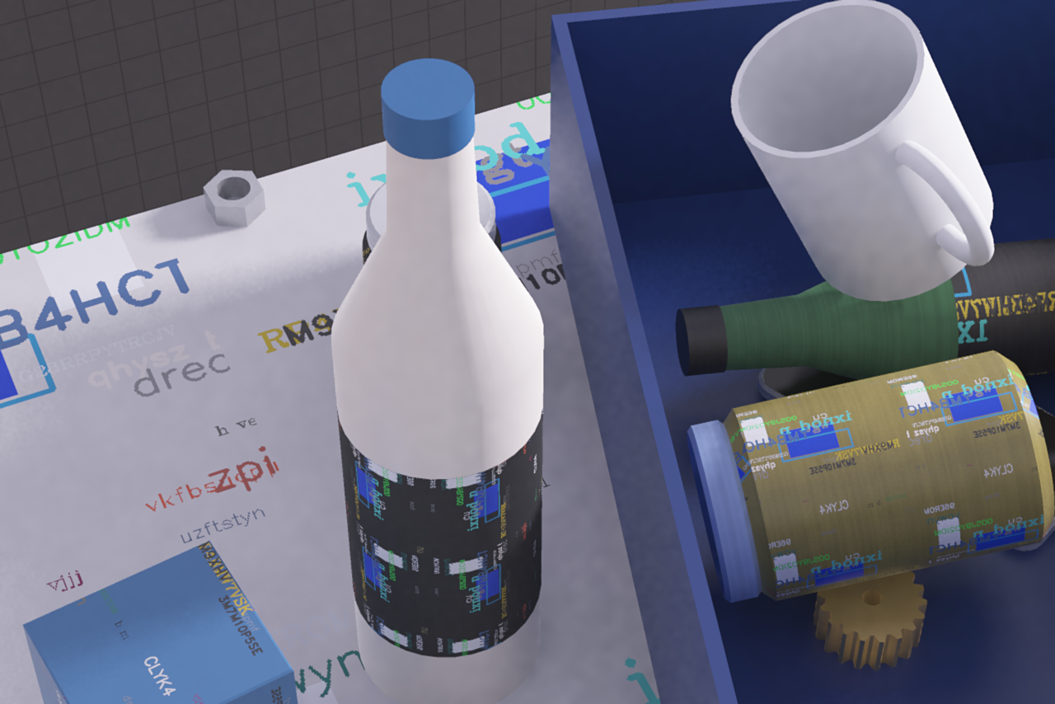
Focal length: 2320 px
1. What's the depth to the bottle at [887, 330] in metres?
1.006 m
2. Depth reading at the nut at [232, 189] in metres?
1.143 m
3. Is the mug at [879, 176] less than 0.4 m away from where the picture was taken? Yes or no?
no
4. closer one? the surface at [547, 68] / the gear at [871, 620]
the gear at [871, 620]
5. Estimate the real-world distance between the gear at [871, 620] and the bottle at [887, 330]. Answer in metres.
0.134 m
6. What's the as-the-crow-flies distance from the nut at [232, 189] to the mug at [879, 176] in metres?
0.353 m
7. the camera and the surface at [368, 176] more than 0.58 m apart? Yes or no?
yes
